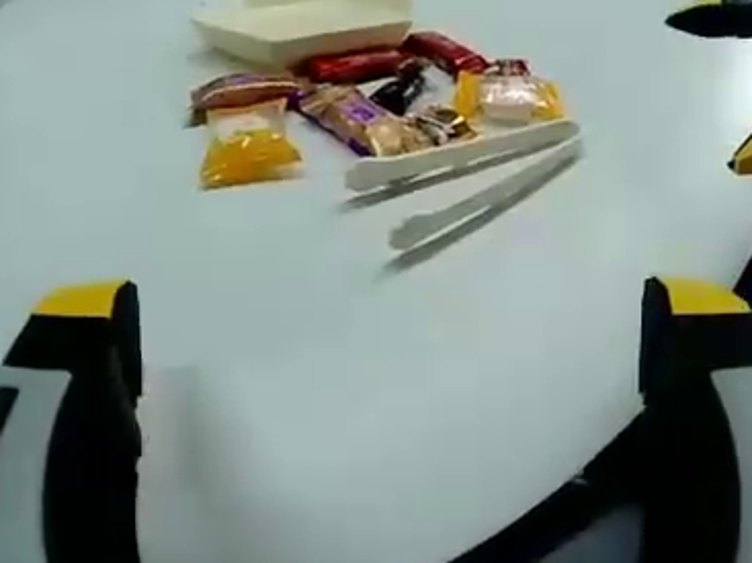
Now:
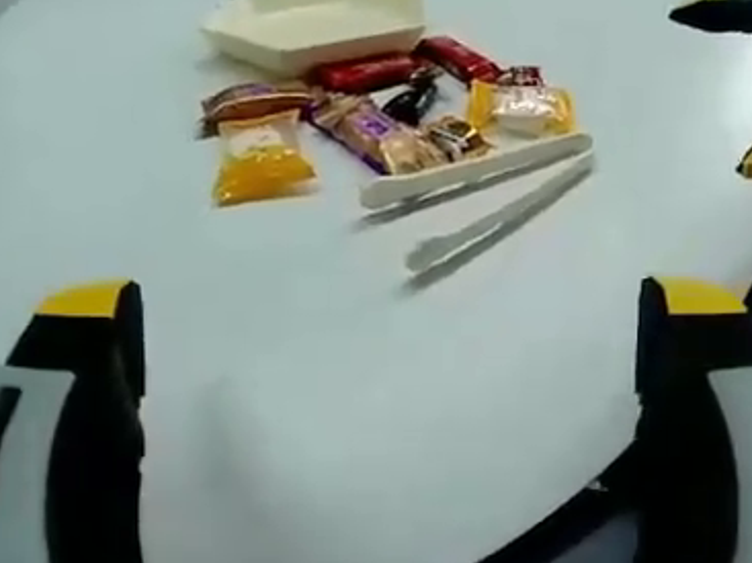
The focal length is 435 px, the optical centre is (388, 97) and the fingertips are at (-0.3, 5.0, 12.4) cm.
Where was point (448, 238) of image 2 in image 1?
[432, 216]
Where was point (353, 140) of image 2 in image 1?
[340, 127]
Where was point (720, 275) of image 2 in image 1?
[714, 271]
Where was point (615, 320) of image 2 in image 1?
[606, 306]
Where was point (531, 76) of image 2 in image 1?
[518, 68]
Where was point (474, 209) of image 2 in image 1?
[460, 191]
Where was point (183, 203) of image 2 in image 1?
[170, 188]
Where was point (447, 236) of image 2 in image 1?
[432, 214]
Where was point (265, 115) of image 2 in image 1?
[253, 104]
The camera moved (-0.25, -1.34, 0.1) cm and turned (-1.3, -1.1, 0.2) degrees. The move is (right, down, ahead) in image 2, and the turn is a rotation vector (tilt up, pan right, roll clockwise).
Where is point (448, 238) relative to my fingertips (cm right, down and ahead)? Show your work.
Match in image 1: (432, 216)
Lens distortion: too large to triangulate
Depth ≈ 17.4 cm
Right of the camera ≈ 2.5 cm
Down from the camera ≈ 5.9 cm
From the fingertips = (right, down, depth) - fingertips = (2.5, 5.9, 17.4) - (-0.3, 5.0, 12.4) = (2.8, 0.9, 5.0) cm
Would the fingertips close on that exact spot? no
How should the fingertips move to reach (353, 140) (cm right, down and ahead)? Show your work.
Match in image 1: (340, 127)
Lens distortion: small
With the camera's turn undone = (340, 127) rotated by (1.3, 1.1, -0.2) degrees = (349, 117)
Parallax in y = 117 - 140 = -23 px
Pixels from centre = 117 - 97 = 20 px
Depth = (focal length × move down - pixels from centre × move ahead) / parallax = (435 × (-1.34) - 20 × 0.1) / (-23) = (-582.9 - 2) / (-23) = -584.9 / (-23) = 25.4 cm
Right of the camera = (x - centre x) × depth / focal length = (353 - 388) × 25.4 / 435 = -2.0 cm
Down from the camera = (y - centre y) × depth / focal length = (140 - 97) × 25.4 / 435 = 2.5 cm
From the fingertips = (right, down, depth) - fingertips = (-2.0, 2.5, 25.4) - (-0.3, 5.0, 12.4) = (-1.7, -2.5, 13.0) cm
Would the fingertips close on that exact spot? no
